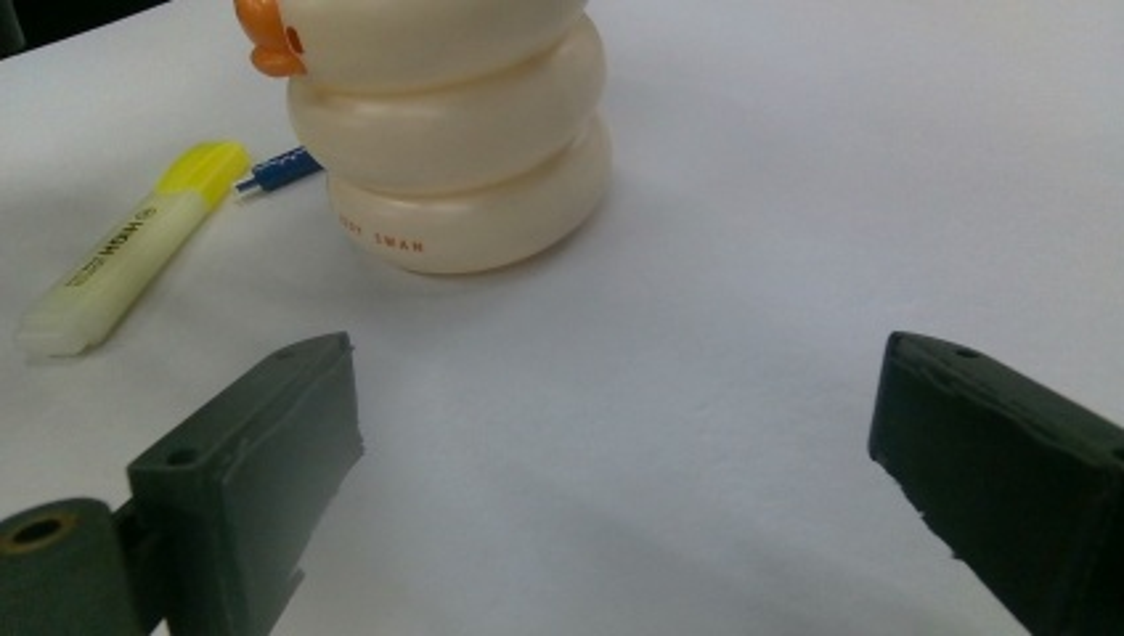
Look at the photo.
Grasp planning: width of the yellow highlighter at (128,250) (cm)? 2.3
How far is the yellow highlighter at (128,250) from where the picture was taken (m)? 0.207
